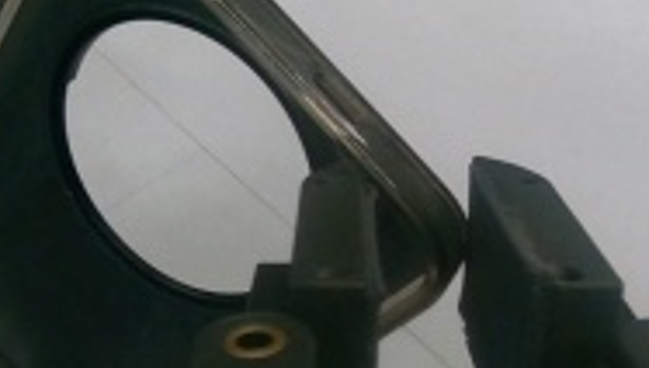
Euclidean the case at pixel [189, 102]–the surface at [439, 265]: 286 mm
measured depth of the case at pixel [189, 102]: 374 mm
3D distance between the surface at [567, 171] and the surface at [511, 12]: 114 mm
